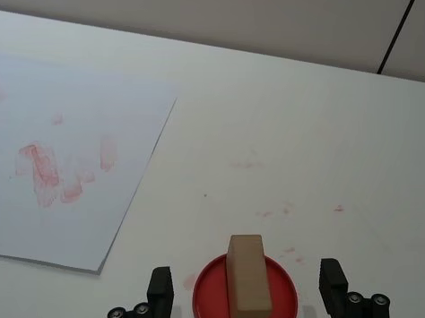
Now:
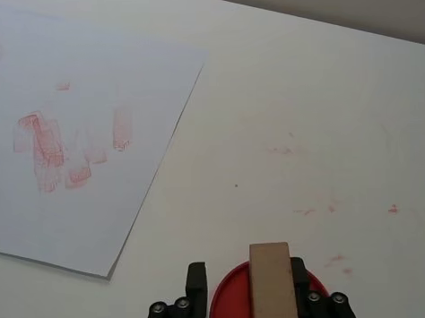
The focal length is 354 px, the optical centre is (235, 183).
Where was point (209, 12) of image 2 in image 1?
[182, 53]
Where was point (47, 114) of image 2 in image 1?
[43, 143]
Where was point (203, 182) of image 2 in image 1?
[178, 193]
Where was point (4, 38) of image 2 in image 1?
[5, 82]
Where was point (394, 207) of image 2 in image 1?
[339, 207]
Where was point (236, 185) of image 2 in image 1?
[205, 195]
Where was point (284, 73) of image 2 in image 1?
[247, 101]
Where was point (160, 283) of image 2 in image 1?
[142, 276]
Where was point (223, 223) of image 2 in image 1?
[195, 226]
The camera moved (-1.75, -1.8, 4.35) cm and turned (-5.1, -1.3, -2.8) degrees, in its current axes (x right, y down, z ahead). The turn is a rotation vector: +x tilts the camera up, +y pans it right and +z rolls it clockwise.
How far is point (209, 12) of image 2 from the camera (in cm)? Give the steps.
Same point in image 1: (182, 53)
Lens distortion: small
With the camera's turn undone = (182, 53) rotated by (5.1, 1.3, 2.8) degrees = (196, 14)
Parallax in x = 196 - 209 = -13 px
Pixels from centre = 196 - 235 = -39 px
Depth = (focal length * move right - pixels from centre * move ahead) / parallax = (354 * (-1.75) - (-39) * 4.35) / (-13) = (-619.5 - (-169.65)) / (-13) = -449.85 / (-13) = 34.6 cm
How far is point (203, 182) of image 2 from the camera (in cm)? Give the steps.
Same point in image 1: (178, 193)
Lens distortion: small
With the camera's turn undone = (178, 193) rotated by (5.1, 1.3, 2.8) degrees = (186, 159)
Parallax in y = 159 - 182 = -23 px
Pixels from centre = 159 - 183 = -24 px
Depth = (focal length * move down - pixels from centre * move ahead) / parallax = (354 * (-1.8) - (-24) * 4.35) / (-23) = (-637.2 - (-104.4)) / (-23) = -532.8 / (-23) = 23.2 cm
